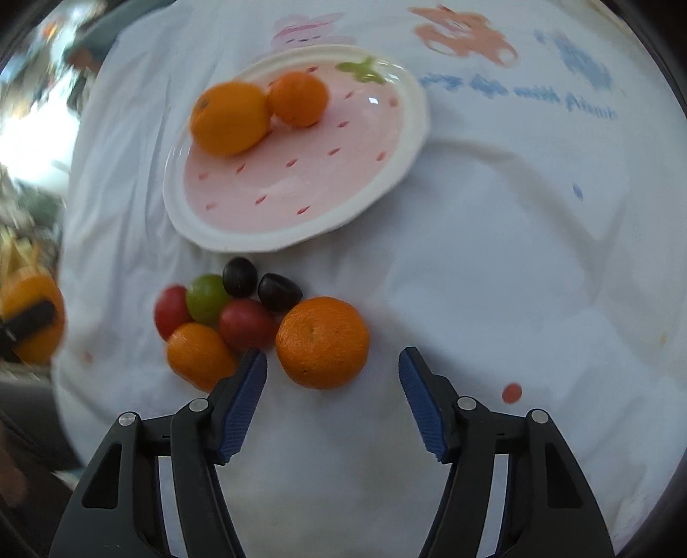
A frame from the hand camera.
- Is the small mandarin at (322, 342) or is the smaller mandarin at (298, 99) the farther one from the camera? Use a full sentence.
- Of the small mandarin at (322, 342) and the smaller mandarin at (298, 99), the more distant from the viewpoint is the smaller mandarin.
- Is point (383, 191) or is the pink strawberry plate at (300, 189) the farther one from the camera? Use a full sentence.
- Of point (383, 191) and the pink strawberry plate at (300, 189), the more distant from the viewpoint is the pink strawberry plate at (300, 189).
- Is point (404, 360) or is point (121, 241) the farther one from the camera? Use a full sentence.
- Of point (404, 360) and point (121, 241), the more distant from the viewpoint is point (121, 241).
